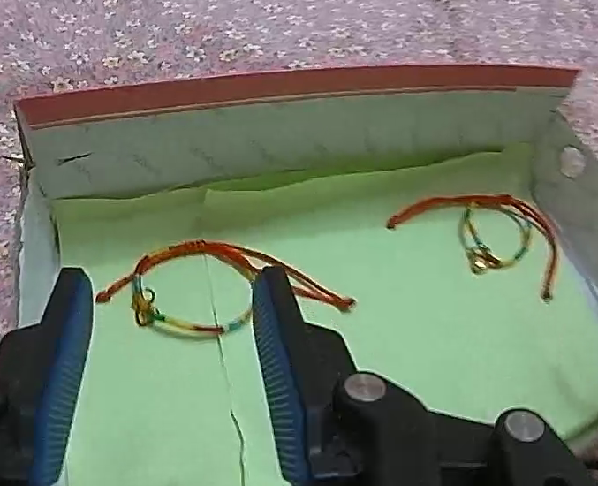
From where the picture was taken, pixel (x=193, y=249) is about 25 centimeters away.
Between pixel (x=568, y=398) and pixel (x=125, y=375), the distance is 21 centimeters.
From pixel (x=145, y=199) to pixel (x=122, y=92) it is 6 centimeters.
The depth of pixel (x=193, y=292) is 24 centimeters.
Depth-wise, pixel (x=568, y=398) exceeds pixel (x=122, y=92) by 5 centimeters.
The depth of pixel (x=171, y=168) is 23 centimeters.
